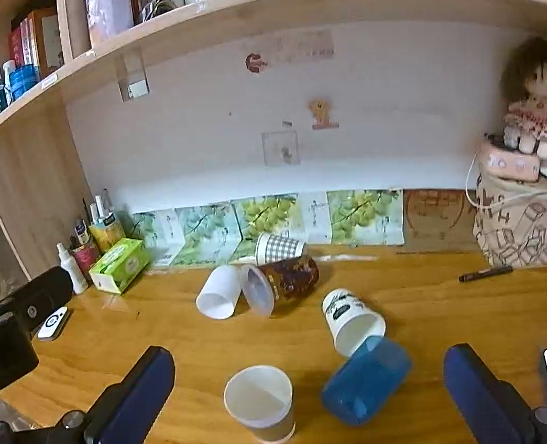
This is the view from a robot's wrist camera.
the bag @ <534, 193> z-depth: 39.1 centimeters
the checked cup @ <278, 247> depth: 58.3 centimeters
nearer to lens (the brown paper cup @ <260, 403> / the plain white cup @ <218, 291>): The brown paper cup
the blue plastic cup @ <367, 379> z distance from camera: 31.3 centimeters
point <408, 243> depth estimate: 60.2 centimeters
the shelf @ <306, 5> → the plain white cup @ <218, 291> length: 51.8 centimeters
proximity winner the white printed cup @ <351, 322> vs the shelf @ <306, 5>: The white printed cup
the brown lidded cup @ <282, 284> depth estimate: 48.5 centimeters
